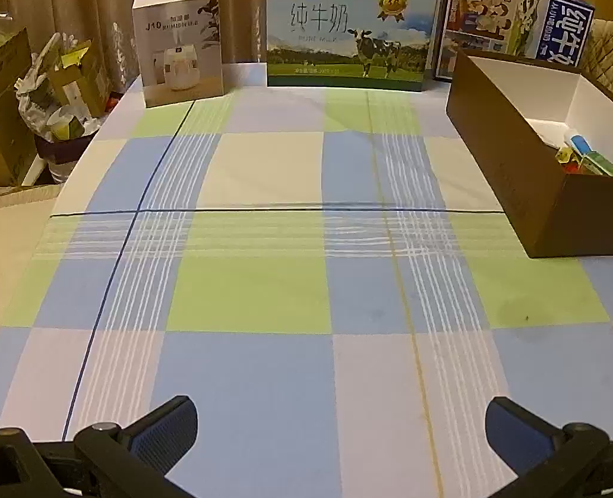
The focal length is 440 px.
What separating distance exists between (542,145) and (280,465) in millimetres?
390

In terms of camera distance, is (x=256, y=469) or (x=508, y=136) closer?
(x=256, y=469)

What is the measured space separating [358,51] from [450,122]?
0.20m

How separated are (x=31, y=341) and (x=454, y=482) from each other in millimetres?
394

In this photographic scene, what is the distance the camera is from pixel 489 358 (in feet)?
1.16

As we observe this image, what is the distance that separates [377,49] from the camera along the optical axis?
0.69 metres

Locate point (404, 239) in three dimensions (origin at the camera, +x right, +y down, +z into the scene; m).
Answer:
(0.104, -0.011, 0.466)

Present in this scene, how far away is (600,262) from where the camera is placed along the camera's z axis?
1.447 feet

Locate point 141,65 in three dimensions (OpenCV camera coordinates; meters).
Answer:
(-0.267, -0.297, 0.633)

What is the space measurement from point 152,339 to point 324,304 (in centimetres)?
15.9

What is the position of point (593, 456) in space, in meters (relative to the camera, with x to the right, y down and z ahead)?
(0.057, 0.040, 0.067)

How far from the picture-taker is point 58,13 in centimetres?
136.3

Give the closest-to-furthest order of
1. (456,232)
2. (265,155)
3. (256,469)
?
1. (256,469)
2. (456,232)
3. (265,155)

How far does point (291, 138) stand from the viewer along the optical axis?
2.007ft

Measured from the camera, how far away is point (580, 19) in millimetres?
620

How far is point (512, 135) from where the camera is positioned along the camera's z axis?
46.6cm

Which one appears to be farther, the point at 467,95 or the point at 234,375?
the point at 467,95

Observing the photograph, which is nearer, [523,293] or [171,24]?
[523,293]

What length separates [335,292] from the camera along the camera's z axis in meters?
0.41

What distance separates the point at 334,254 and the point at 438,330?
0.13 meters

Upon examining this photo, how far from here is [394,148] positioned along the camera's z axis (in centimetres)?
59.8

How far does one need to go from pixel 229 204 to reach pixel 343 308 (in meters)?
0.20

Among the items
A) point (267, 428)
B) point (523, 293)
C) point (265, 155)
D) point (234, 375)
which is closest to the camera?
point (267, 428)
